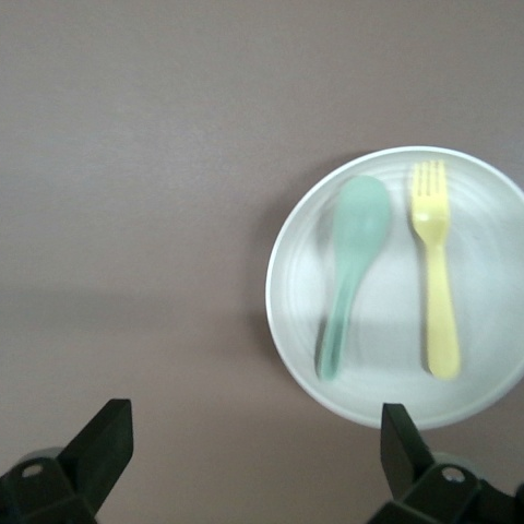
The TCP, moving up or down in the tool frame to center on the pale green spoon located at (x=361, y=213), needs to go 8.7 cm up.
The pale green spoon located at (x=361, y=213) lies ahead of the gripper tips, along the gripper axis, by 13.0 cm.
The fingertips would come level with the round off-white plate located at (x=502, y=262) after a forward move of 15.4 cm.
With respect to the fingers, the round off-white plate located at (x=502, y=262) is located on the right.
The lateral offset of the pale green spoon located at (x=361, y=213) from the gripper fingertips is 6.3 cm to the right.
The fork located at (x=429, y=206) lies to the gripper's right.
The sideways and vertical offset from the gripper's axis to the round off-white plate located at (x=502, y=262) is 17.2 cm to the right and 5.2 cm up.
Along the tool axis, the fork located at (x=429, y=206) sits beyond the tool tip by 14.5 cm.
